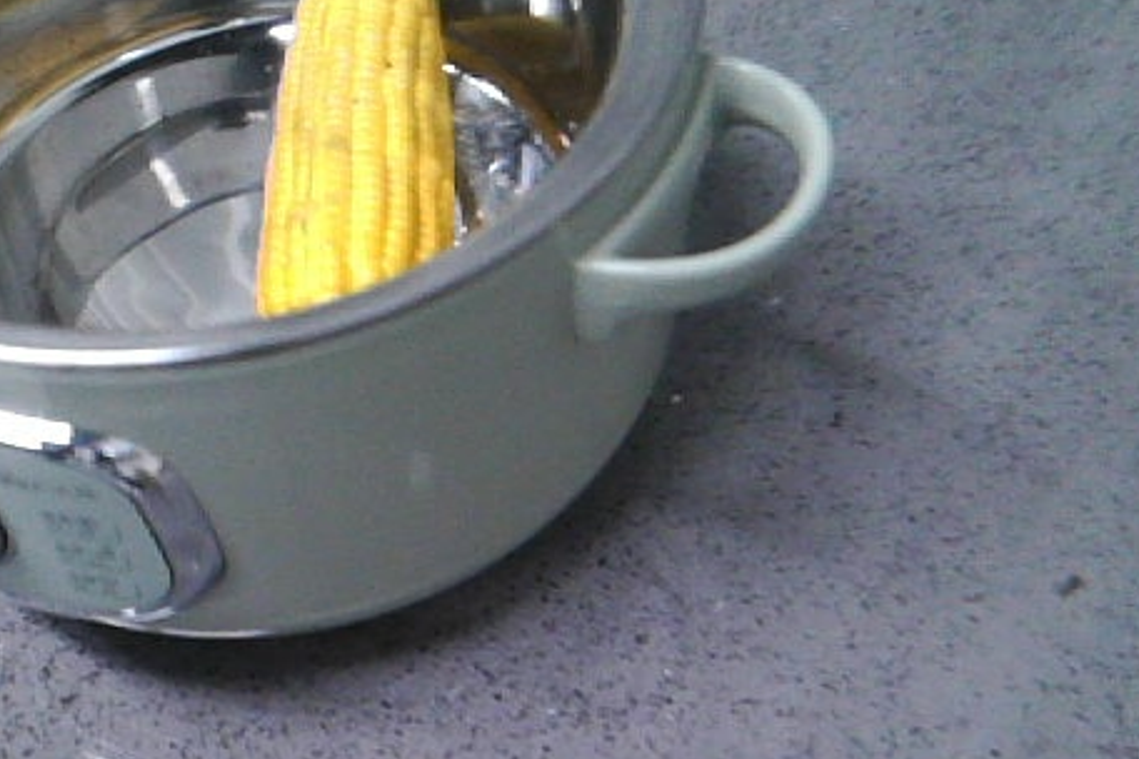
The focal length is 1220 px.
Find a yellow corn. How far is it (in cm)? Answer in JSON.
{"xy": [360, 151], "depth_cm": 30.9}
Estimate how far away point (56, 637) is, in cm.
35.4
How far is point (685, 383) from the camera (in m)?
0.388
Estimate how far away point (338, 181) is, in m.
0.304
